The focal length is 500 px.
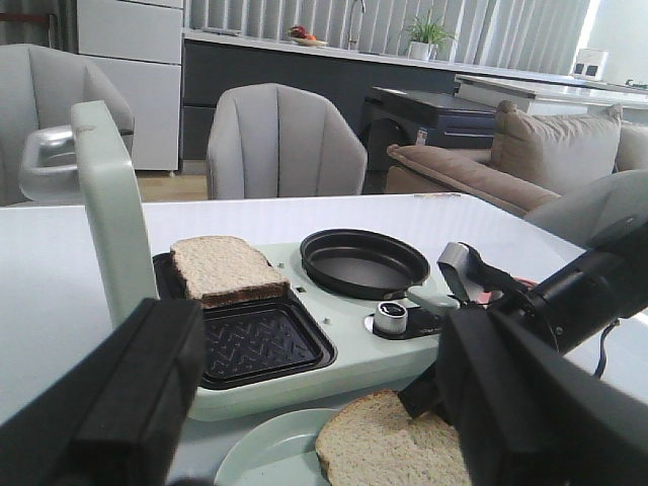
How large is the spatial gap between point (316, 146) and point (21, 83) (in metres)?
0.91

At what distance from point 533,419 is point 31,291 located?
0.64 m

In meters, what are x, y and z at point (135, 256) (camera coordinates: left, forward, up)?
(0.121, 0.317, -0.023)

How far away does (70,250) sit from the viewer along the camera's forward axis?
70.1 cm

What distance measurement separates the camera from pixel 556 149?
6.827 feet

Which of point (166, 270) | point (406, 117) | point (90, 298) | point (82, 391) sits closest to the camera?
point (82, 391)

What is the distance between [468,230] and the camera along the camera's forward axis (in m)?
1.00

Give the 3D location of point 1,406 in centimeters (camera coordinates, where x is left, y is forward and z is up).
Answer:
(27.6, 42.7, -15.9)

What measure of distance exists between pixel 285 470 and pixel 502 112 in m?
1.93

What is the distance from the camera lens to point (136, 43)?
9.999 ft

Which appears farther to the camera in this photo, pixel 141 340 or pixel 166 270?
pixel 166 270

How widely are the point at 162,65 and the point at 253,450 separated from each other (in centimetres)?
312.9

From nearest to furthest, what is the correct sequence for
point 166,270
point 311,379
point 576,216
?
point 311,379
point 166,270
point 576,216

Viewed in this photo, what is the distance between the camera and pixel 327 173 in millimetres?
1513

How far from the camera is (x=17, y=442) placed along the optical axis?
0.07 metres

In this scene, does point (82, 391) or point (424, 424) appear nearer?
point (82, 391)

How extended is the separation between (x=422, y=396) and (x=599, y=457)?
1.159 ft

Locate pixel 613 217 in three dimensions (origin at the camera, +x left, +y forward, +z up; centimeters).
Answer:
(-59.4, 103.2, 0.7)

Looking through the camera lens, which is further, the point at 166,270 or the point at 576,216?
the point at 576,216

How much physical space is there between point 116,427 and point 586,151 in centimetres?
245.4

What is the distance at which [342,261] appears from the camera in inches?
25.89

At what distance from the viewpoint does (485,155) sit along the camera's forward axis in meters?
2.26

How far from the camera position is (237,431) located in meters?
0.43
